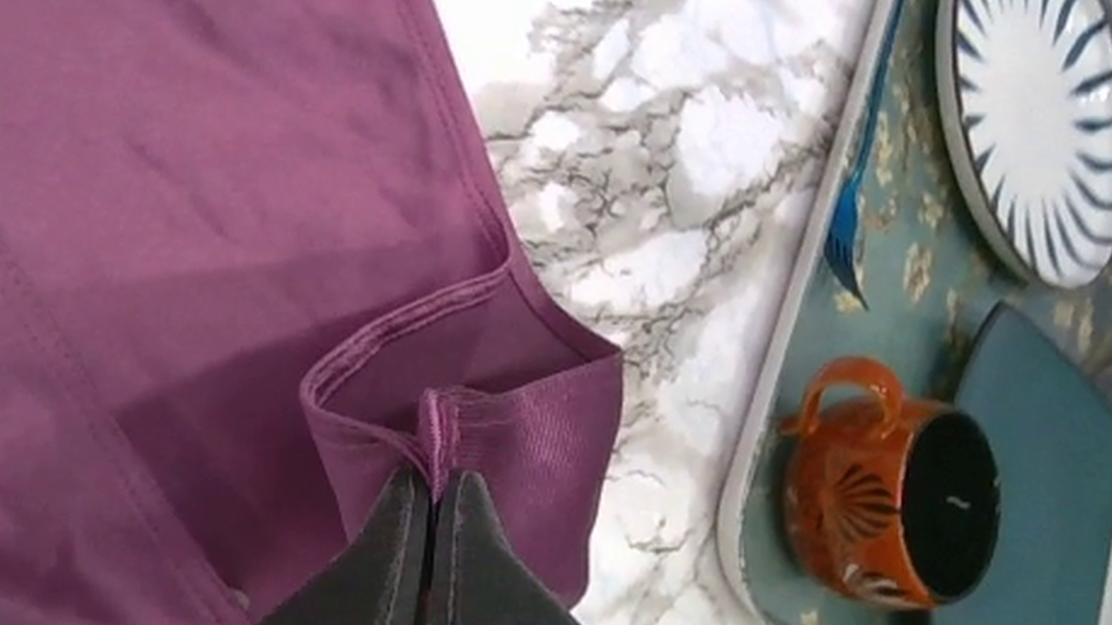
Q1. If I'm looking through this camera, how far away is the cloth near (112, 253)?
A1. around 23.7 centimeters

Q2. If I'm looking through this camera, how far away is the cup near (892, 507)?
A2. around 32.9 centimeters

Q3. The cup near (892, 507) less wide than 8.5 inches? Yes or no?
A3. yes

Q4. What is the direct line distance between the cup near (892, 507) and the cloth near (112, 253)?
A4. around 26.4 centimeters

